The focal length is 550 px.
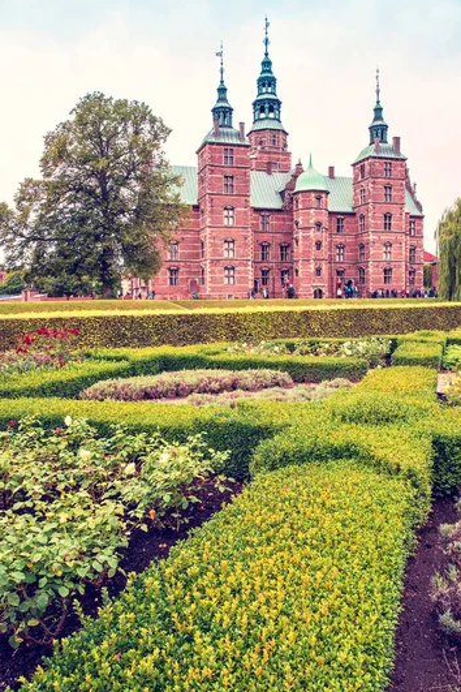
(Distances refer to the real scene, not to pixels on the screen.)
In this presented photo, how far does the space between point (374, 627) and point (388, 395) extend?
417cm

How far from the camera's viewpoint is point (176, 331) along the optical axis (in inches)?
574

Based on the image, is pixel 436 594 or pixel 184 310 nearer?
pixel 436 594

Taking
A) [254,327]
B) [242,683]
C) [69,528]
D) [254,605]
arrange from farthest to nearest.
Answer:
[254,327] > [69,528] > [254,605] > [242,683]

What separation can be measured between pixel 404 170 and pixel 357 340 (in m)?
38.1

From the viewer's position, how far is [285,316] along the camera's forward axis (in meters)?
15.6

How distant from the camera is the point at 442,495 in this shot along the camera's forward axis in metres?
5.21

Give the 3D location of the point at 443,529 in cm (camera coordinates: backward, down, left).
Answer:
(-425, 140, -163)

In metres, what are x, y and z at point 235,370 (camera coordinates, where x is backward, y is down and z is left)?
(-10.41, 0.46, -0.09)

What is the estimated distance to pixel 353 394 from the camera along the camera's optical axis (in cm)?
676

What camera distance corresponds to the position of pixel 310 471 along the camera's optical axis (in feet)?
14.1

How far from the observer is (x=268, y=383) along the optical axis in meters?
9.76

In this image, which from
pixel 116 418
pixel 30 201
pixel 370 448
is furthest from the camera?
pixel 30 201

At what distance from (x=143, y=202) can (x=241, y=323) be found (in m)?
15.3

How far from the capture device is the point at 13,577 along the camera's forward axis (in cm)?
280

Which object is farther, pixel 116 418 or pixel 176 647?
pixel 116 418

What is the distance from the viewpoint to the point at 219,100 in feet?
141

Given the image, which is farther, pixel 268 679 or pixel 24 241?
pixel 24 241

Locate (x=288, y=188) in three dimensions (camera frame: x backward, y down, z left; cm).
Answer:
(-4687, -1346, -495)

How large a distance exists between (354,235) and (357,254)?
5.79 ft

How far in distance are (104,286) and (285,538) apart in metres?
25.5

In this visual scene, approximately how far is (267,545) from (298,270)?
139 ft

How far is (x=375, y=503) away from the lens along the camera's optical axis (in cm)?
366
